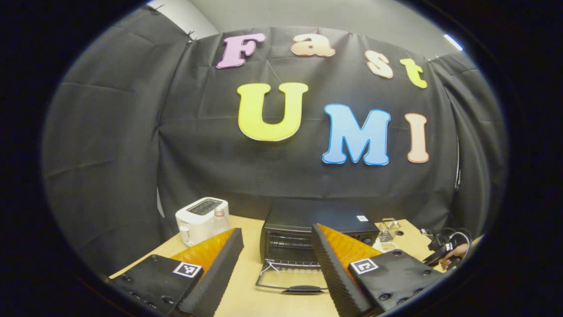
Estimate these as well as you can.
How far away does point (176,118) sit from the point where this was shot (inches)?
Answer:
29.4 inches from the camera.
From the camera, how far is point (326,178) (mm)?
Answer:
721 millimeters or so.
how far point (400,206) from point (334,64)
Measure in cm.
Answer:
roughly 95.9 centimeters
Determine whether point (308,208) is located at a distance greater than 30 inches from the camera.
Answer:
no
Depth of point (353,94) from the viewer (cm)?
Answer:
67.8 centimeters, roughly.
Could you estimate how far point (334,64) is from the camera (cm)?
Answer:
Estimated at 66.6 centimeters.
